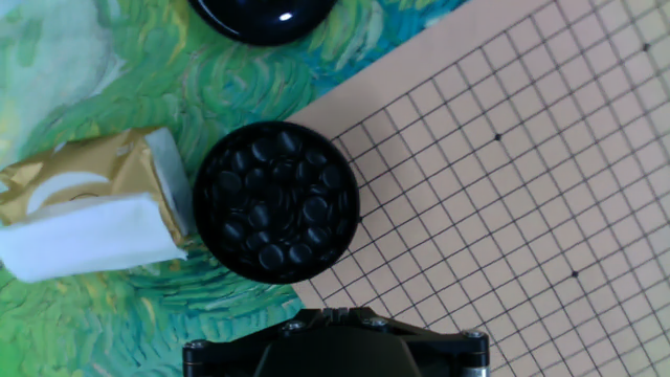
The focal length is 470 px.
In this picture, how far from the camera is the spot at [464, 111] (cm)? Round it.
39 cm

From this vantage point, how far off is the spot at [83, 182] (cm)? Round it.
35 cm

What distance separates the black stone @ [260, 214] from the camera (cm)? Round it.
38 cm

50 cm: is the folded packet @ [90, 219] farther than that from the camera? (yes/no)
no

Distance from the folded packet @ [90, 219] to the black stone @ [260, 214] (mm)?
124 mm

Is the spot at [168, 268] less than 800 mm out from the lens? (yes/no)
yes

